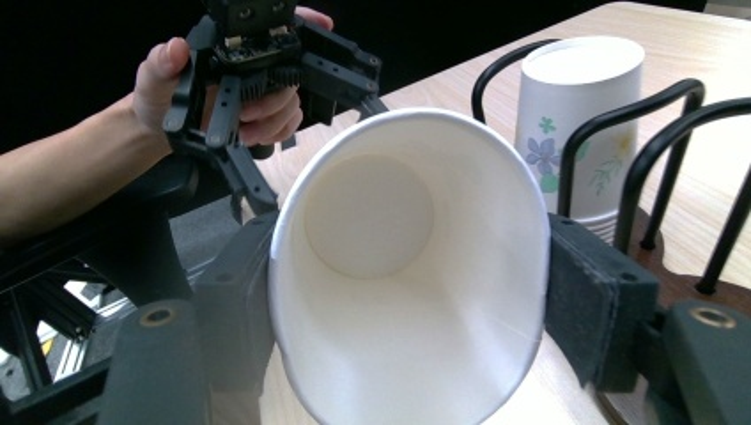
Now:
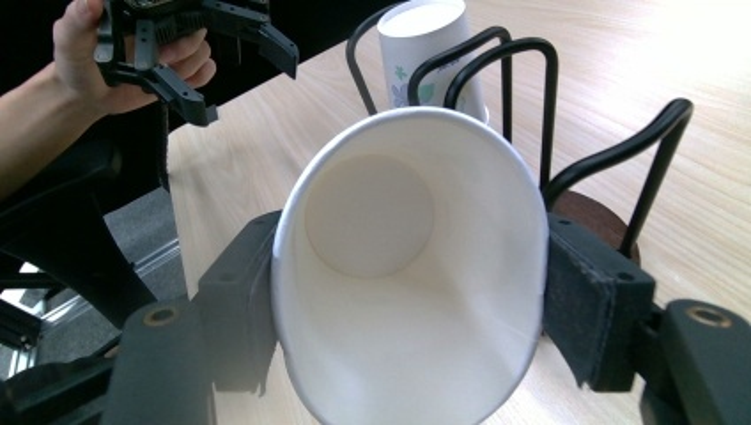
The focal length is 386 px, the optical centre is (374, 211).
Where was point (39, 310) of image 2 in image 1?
[96, 304]
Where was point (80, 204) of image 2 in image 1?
[152, 221]
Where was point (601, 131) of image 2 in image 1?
out of view
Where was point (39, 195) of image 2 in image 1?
[116, 209]
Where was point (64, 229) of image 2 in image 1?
[133, 244]
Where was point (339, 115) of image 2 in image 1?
hidden
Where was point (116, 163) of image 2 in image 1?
[192, 183]
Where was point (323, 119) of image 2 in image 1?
hidden
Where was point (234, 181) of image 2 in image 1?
hidden
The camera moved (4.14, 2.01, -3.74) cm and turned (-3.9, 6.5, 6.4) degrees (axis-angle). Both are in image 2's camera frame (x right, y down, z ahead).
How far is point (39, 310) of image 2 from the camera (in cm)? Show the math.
Match in image 1: (96, 304)
Lens distortion: small
With the camera's turn undone = (96, 304) rotated by (3.9, -6.5, -6.4) degrees = (41, 319)
Disparity in y = 319 - 310 = 9 px, too small to triangulate
Depth ≈ 138.9 cm
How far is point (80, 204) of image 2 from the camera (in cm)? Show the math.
Match in image 1: (152, 221)
Lens distortion: small
With the camera's turn undone = (152, 221) rotated by (3.9, -6.5, -6.4) degrees = (91, 224)
Disparity in y = 224 - 204 = 20 px
Pixels from centre = 224 - 211 = 13 px
Depth = (focal length × move down - pixels from centre × move ahead) / disparity = (386 × 2.01 - 13 × (-3.74)) / 20 = (775.86 - (-48.62)) / 20 = 824.48 / 20 = 41.2 cm
